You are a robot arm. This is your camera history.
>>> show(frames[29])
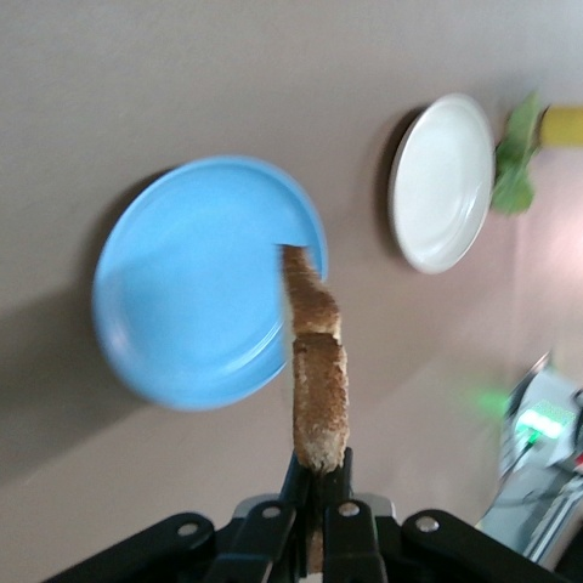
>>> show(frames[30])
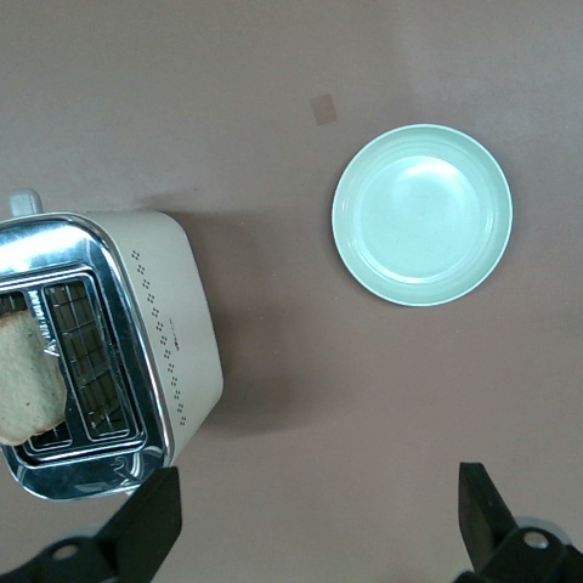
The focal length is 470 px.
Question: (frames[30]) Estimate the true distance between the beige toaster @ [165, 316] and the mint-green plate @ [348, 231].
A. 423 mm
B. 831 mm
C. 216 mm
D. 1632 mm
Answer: C

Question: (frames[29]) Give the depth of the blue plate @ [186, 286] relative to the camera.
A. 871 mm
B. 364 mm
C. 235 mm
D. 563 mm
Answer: B

